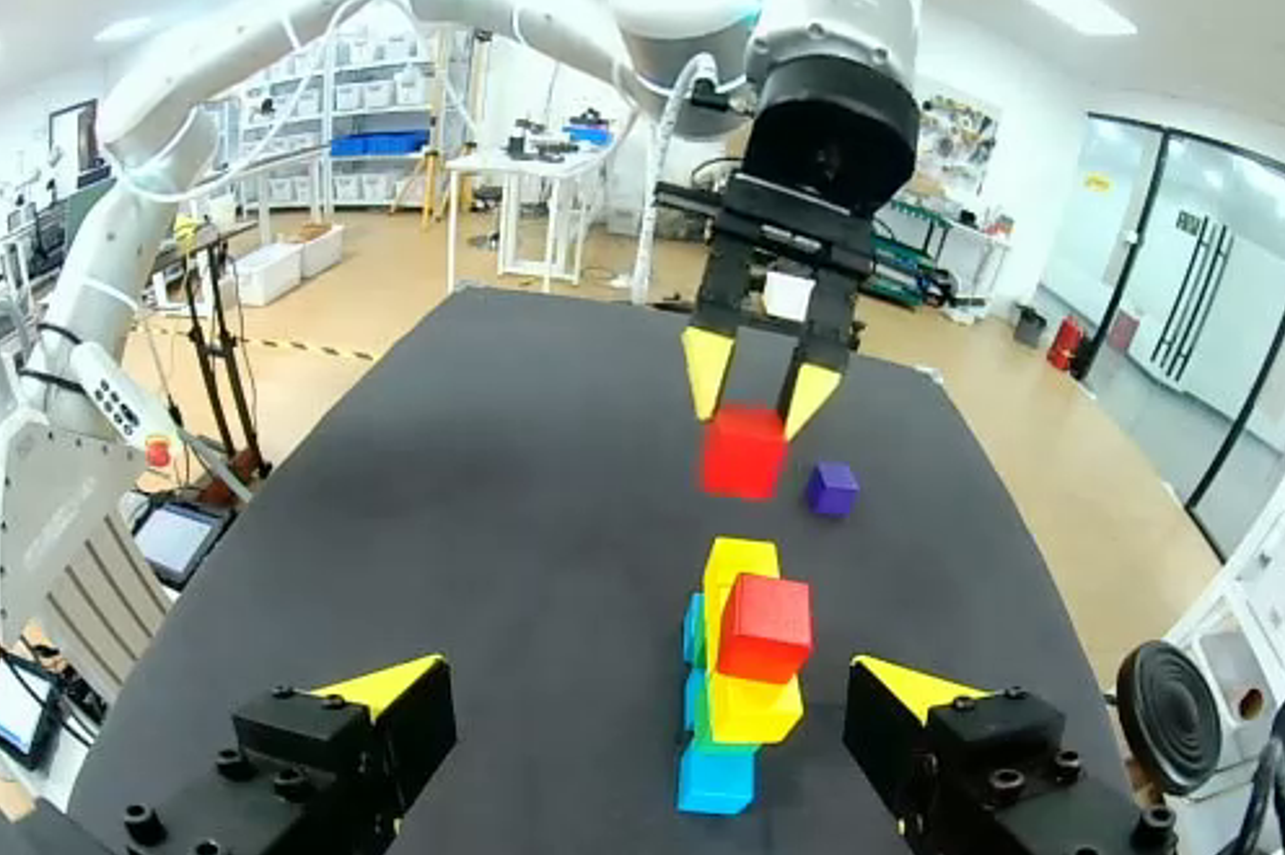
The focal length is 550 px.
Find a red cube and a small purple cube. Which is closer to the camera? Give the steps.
Red cube: pixel (765, 646), depth ~ 18.9 cm
Small purple cube: pixel (835, 490), depth ~ 42.0 cm
Compare the depths: 18.9 < 42.0
Closer: red cube
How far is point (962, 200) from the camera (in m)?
3.49
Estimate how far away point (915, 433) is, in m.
0.56
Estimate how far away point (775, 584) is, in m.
0.21
